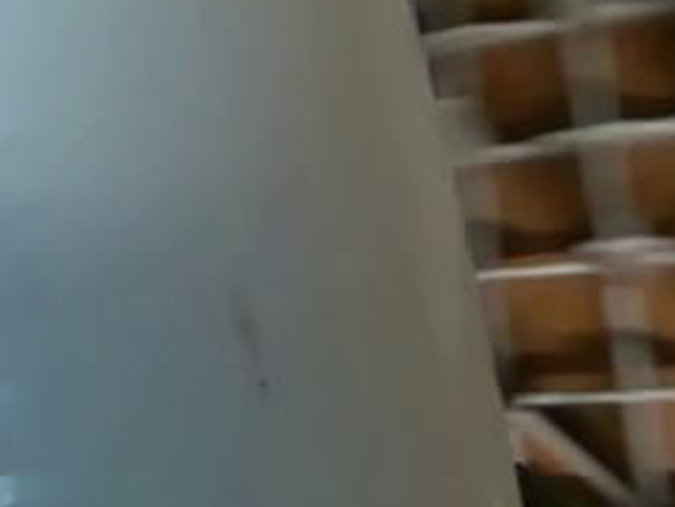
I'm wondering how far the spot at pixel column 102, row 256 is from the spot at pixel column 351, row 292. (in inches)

0.8

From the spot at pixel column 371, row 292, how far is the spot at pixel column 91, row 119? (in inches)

1.0

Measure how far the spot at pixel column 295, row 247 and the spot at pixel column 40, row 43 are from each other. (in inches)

1.0

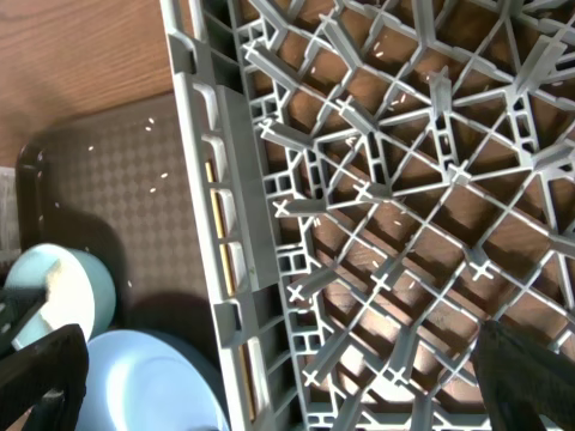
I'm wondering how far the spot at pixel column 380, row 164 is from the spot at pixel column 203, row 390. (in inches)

10.6

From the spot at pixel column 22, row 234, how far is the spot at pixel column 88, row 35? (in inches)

9.8

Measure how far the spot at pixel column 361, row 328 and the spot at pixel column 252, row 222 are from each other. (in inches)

4.8

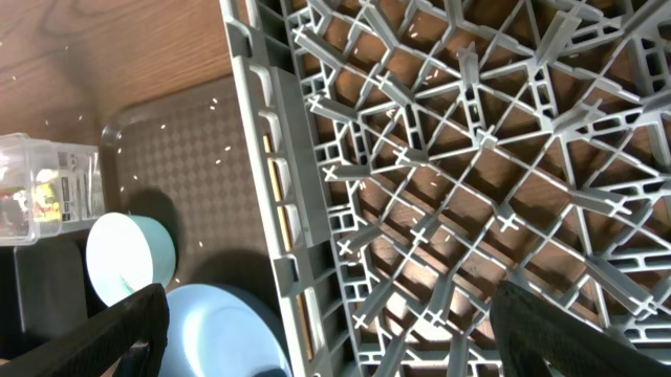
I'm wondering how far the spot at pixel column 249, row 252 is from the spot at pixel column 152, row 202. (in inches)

6.4

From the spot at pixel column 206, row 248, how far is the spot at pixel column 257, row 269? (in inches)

3.0

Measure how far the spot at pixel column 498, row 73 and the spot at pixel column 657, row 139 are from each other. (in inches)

4.4

